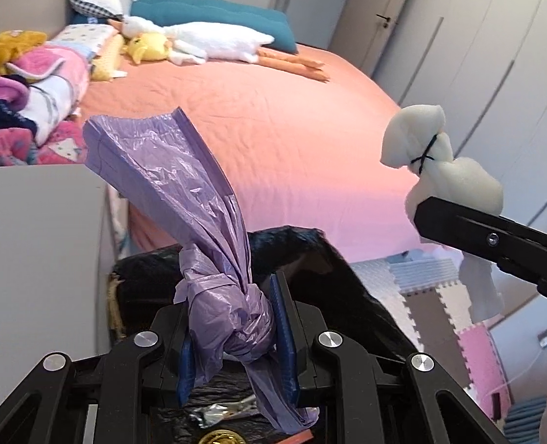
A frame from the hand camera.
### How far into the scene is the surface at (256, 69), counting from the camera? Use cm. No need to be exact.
133 cm

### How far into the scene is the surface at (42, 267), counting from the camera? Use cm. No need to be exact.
21 cm

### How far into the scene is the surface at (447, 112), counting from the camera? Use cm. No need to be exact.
181 cm

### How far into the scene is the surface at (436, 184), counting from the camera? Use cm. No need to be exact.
13 cm

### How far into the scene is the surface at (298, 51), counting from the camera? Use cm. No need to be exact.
175 cm

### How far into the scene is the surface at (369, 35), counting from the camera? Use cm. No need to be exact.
226 cm

